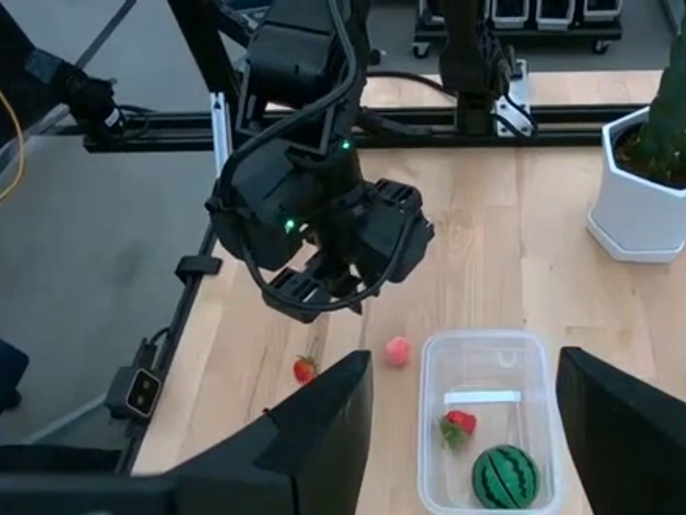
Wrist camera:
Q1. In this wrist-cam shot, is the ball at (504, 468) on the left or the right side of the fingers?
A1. Right

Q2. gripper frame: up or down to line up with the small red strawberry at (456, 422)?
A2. Down

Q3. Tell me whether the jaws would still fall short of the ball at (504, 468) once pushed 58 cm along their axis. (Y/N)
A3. N

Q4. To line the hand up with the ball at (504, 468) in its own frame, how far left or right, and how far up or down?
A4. Right: 7.0 cm; down: 26.2 cm

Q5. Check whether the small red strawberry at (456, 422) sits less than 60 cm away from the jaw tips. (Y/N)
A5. Y

